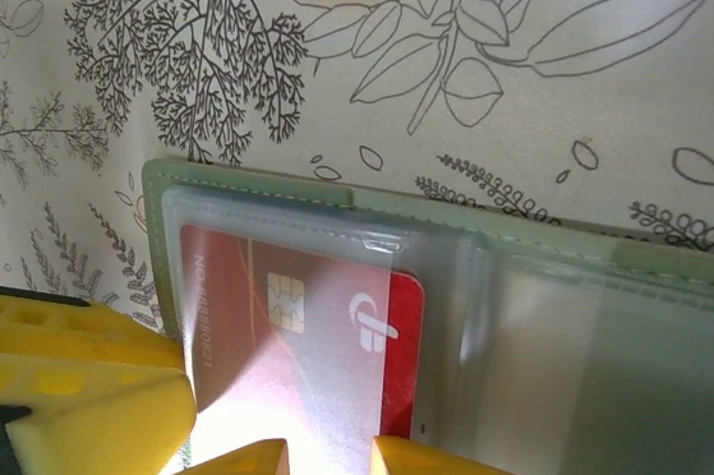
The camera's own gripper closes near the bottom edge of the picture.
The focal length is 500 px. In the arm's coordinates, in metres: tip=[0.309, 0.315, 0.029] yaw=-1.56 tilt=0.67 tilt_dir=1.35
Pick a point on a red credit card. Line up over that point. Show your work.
Red credit card: pixel (303, 341)
Where the gripper would land: (346, 448)
Offset right in the image ≈ -0.009 m
Offset up in the image ≈ 0.021 m
Image right, in the arm's axes = (cos(yaw), sin(yaw)) = (cos(-1.56), sin(-1.56)) = (0.011, -1.000)
Image up, in the arm's axes = (-sin(yaw), cos(yaw)) = (1.000, 0.011)
Move = offset right × image right + offset up × image up = -0.009 × (0.011, -1.000) + 0.021 × (1.000, 0.011) = (0.021, 0.009) m
Goal = tip + move = (0.309, 0.315) + (0.021, 0.009) = (0.330, 0.324) m
Distance to move = √(0.021² + 0.009²) = 0.023 m
Lined up already (within 0.02 m)? 0.023 ≥ 0.02, so no
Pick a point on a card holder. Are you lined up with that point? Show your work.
Card holder: pixel (575, 354)
Where the gripper would land: (346, 448)
Offset right in the image ≈ 0.036 m
Offset up in the image ≈ 0.028 m
Image right, in the arm's axes = (cos(yaw), sin(yaw)) = (cos(-1.56), sin(-1.56)) = (0.011, -1.000)
Image up, in the arm's axes = (-sin(yaw), cos(yaw)) = (1.000, 0.011)
Move = offset right × image right + offset up × image up = 0.036 × (0.011, -1.000) + 0.028 × (1.000, 0.011) = (0.028, -0.036) m
Goal = tip + move = (0.309, 0.315) + (0.028, -0.036) = (0.337, 0.279) m
Distance to move = √(0.028² + (-0.036)²) = 0.046 m
Lined up (within 0.02 m)? 0.046 ≥ 0.02, so no
